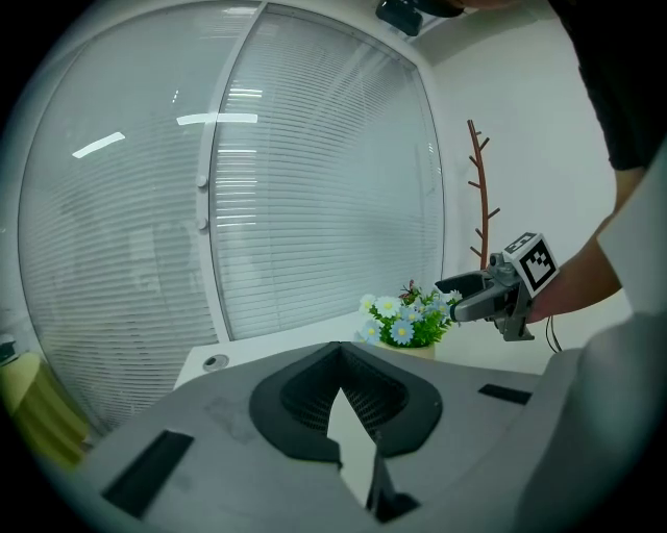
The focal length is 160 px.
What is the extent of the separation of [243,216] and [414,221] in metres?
0.661

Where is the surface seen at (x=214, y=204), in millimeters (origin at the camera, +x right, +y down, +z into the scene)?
(-293, -148, 313)

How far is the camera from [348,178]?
1.555 ft

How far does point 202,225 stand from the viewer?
0.305m

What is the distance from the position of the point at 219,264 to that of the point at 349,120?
0.620 m

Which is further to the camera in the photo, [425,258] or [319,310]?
[425,258]

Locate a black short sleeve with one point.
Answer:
[625, 89]

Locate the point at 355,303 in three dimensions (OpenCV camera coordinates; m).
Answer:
(0.077, 0.142, 0.569)

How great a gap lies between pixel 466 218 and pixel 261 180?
1072 mm

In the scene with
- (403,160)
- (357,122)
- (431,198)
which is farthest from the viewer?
(431,198)

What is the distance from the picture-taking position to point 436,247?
77.6 centimetres

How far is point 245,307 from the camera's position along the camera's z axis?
38.9 centimetres

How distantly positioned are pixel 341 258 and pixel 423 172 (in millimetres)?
612

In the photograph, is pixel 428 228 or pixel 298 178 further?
pixel 428 228

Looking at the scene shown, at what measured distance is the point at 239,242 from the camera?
14.14 inches

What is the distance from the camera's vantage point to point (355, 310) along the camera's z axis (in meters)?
0.576

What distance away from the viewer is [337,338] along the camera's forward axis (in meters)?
0.433

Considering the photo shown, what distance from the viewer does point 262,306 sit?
1.352ft
